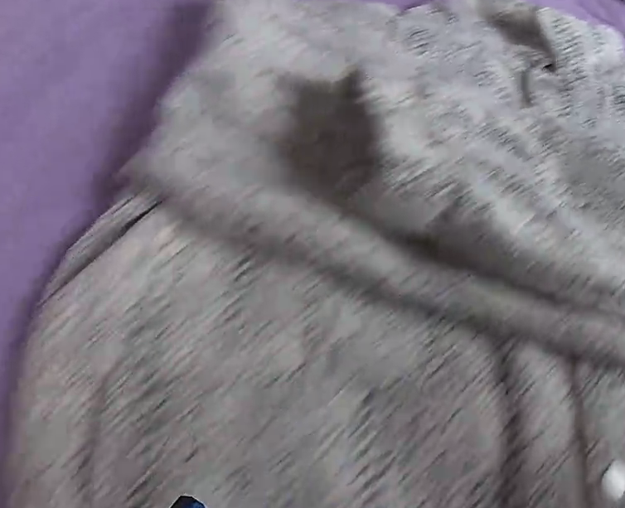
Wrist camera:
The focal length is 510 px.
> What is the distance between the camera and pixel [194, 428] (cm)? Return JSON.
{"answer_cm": 18.6}
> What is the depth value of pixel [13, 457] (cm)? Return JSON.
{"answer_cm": 16.9}
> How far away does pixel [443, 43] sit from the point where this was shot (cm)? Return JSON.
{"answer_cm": 39.8}
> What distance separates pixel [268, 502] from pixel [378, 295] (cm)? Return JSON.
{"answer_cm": 10.7}
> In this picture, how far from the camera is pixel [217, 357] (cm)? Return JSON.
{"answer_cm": 20.6}
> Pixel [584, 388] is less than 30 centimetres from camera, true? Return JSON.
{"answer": true}
